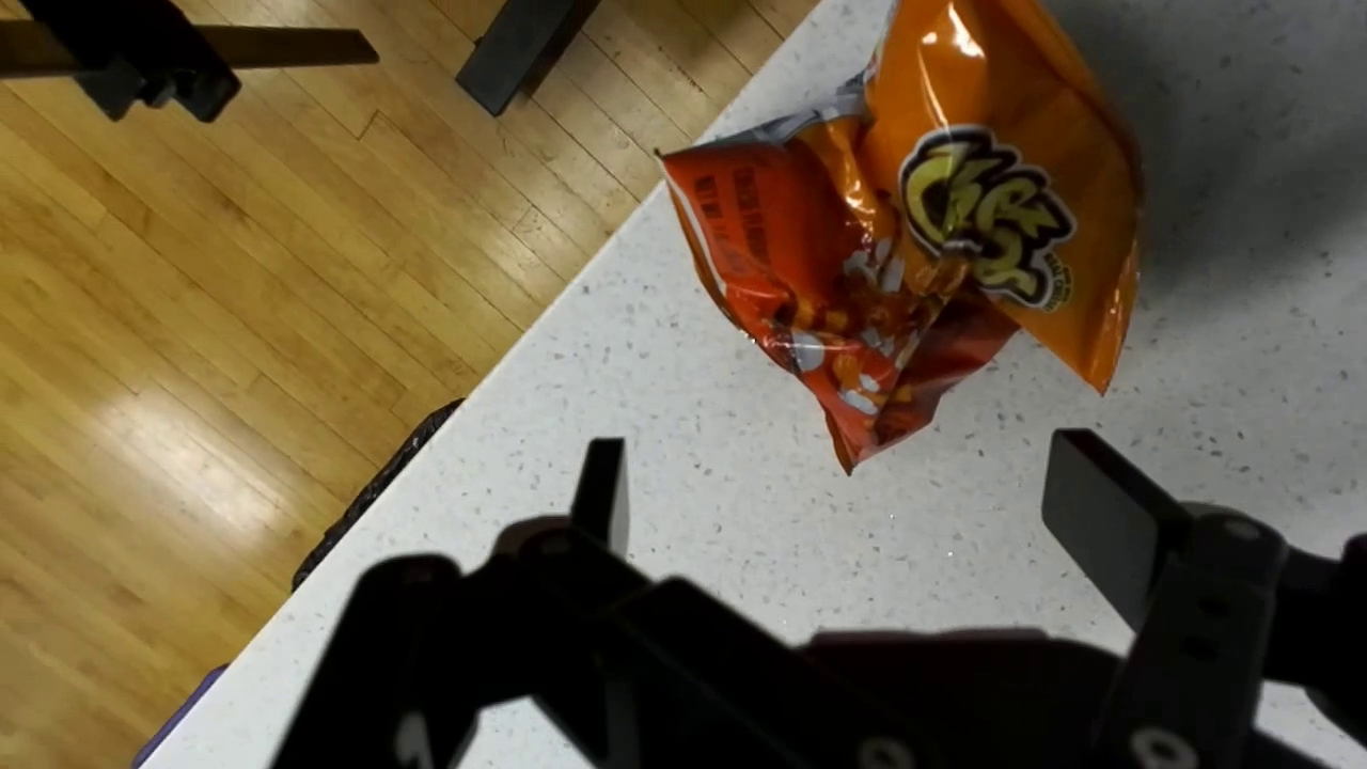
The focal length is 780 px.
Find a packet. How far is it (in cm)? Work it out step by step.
Location: (909, 220)
Edges: (764, 351), (1116, 121)
Apparent size = √((1116 - 764)² + (351 - 121)²) = 420 px
Physical size ≈ 9.9 cm
Depth = focal length · physical size / apparent size = 780 · 9.9 / 420 = 18.4 cm
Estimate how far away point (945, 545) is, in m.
0.268
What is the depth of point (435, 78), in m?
1.117
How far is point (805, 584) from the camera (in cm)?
28.5
